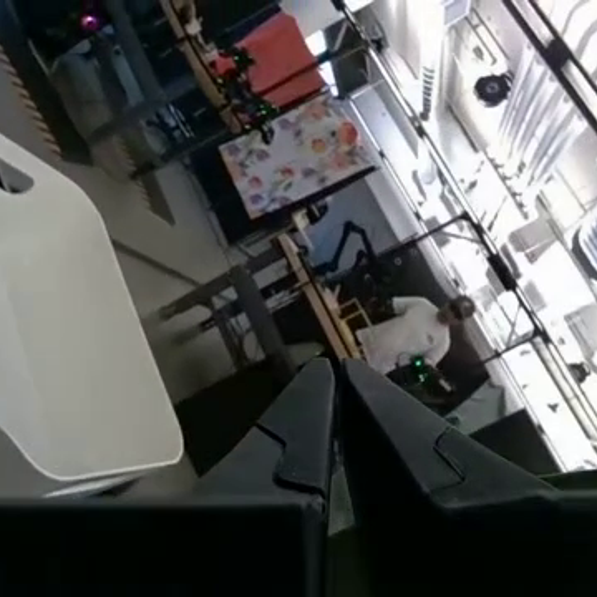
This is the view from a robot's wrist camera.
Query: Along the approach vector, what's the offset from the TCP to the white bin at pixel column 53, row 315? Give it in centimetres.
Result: About 22.3 cm
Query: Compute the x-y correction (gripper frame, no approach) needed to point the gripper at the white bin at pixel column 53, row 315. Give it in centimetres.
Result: 16.6 cm to the left, 7.8 cm down
